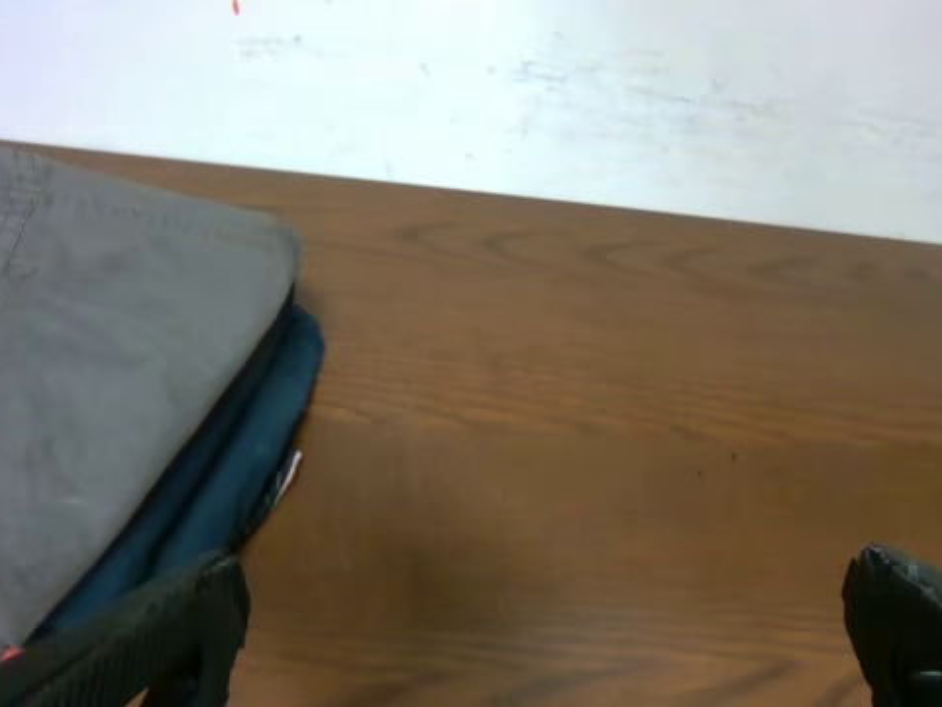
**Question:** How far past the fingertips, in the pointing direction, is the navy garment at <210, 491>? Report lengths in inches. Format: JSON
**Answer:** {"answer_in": 8.4}

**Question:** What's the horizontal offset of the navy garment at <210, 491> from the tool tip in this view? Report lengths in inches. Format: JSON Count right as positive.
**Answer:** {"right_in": -7.4}

